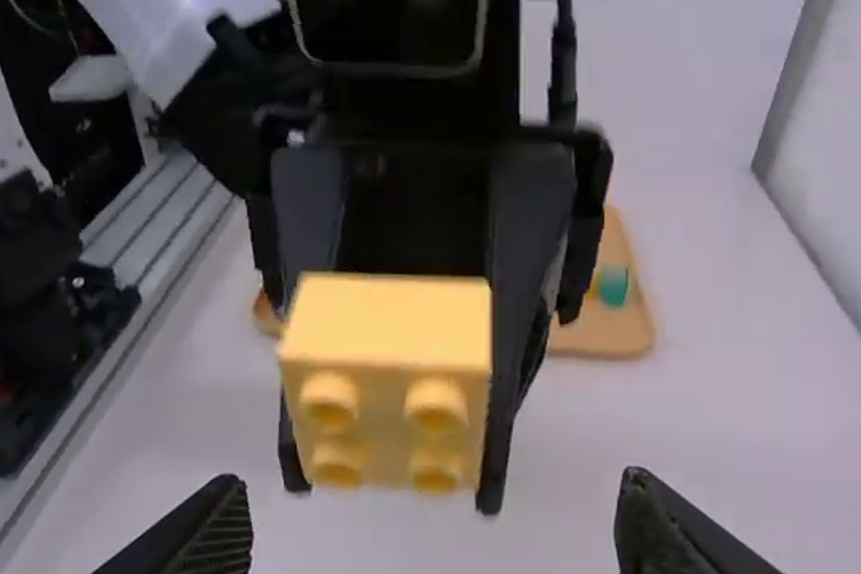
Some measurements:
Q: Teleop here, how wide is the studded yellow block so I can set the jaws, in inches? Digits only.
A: 1.2
